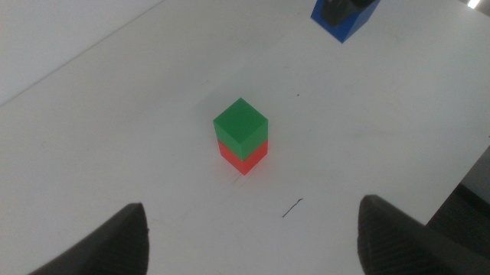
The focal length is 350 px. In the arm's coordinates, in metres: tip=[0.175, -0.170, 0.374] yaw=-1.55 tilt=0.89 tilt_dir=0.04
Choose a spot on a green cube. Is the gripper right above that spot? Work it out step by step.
Green cube: pixel (240, 123)
Where the gripper would land: below the picture
Offset right in the picture ≈ -0.018 m
Offset up in the picture ≈ 0.197 m
Picture right, in the arm's axes = (cos(yaw), sin(yaw)) = (cos(-1.55), sin(-1.55)) = (0.021, -1.000)
Picture up, in the arm's axes = (-sin(yaw), cos(yaw)) = (1.000, 0.021)
Move = offset right · picture right + offset up · picture up = -0.018 · (0.021, -1.000) + 0.197 · (1.000, 0.021) = (0.197, 0.022) m
Goal = tip + move = (0.175, -0.170) + (0.197, 0.022) = (0.372, -0.148) m
Length of the move = √(0.197² + 0.022²) = 0.198 m
Lined up (within 0.02 m)? 0.198 ≥ 0.02, so no
